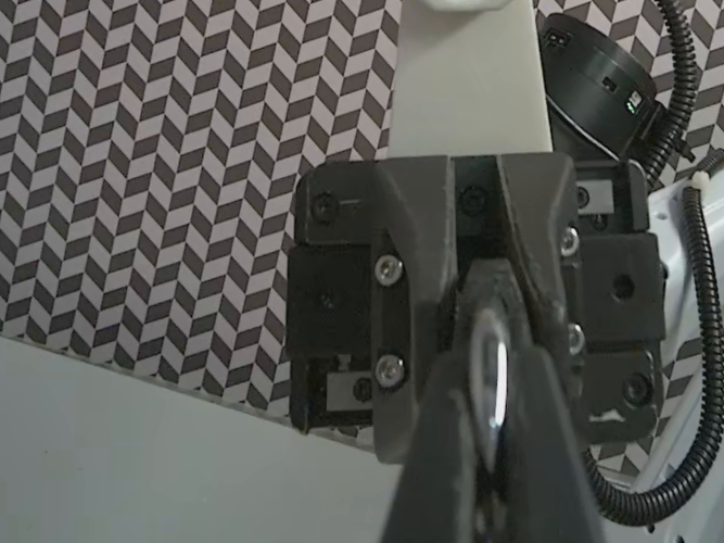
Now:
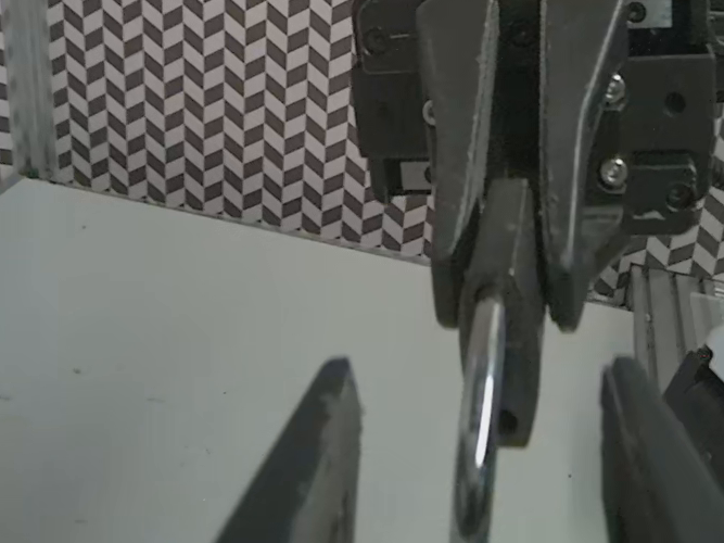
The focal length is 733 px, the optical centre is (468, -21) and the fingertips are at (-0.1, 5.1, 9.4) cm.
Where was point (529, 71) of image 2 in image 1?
[483, 235]
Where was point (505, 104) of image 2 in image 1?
[461, 267]
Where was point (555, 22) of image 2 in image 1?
[511, 183]
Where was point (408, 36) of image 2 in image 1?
[361, 199]
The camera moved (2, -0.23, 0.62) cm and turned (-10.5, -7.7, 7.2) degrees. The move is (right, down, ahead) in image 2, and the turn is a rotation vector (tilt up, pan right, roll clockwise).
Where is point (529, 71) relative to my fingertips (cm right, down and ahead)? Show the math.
Match in image 1: (483, 235)
Lens distortion: small
Corrected for the turn = (483, 235) rotated by (10.5, 7.7, -7.2) degrees = (602, 85)
Parallax in x = 602 - 529 = 73 px
Pixels from centre = 602 - 468 = 134 px
Depth = (focal length × move right - pixels from centre × move ahead) / parallax = (733 × 2 - 134 × 0.62) / 73 = (1466 - 83.08) / 73 = 1382.92 / 73 = 18.9 cm
Right of the camera ≈ 1.5 cm
Down from the camera ≈ 2.2 cm
From the fingertips = (right, down, depth) - fingertips = (1.5, 2.2, 18.9) - (-0.1, 5.1, 9.4) = (1.6, -2.9, 9.5) cm
Between the fingers? no
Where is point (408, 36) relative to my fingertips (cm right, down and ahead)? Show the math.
Match in image 1: (361, 199)
Lens distortion: small
Corrected for the turn = (361, 199) rotated by (10.5, 7.7, -7.2) degrees = (481, 63)
Parallax in x = 481 - 408 = 73 px
Pixels from centre = 481 - 468 = 13 px
Depth = (focal length × move right - pixels from centre × move ahead) / parallax = (733 × 2 - 13 × 0.62) / 73 = (1466 - 8.06) / 73 = 1457.94 / 73 = 20.0 cm
Right of the camera = (x - centre x) × depth / focal length = (408 - 468) × 20.0 / 733 = -1.6 cm
Down from the camera = (y - centre y) × depth / focal length = (36 - (-21)) × 20.0 / 733 = 1.6 cm
From the fingertips = (right, down, depth) - fingertips = (-1.6, 1.6, 20.0) - (-0.1, 5.1, 9.4) = (-1.5, -3.5, 10.6) cm
Between the fingers? no
